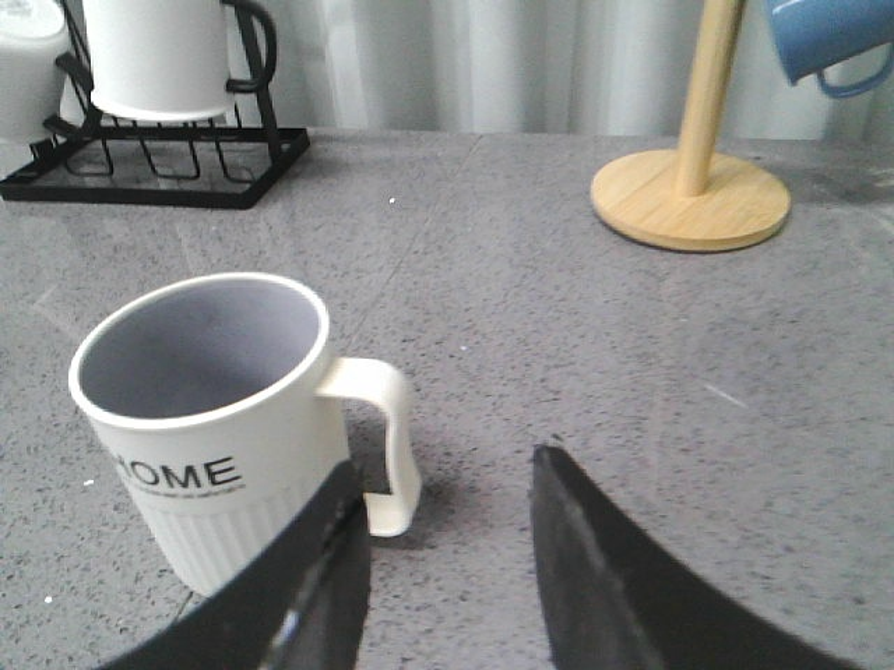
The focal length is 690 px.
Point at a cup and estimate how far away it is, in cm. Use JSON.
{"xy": [210, 387], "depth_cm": 27.2}
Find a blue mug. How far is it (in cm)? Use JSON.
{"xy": [817, 34], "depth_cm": 35.3}
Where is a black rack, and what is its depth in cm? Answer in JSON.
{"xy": [210, 164], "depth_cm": 58.8}
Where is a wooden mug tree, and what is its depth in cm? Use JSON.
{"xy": [685, 198], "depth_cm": 45.5}
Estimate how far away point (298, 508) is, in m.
0.232
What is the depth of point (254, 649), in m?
0.064
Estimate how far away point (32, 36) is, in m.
0.469
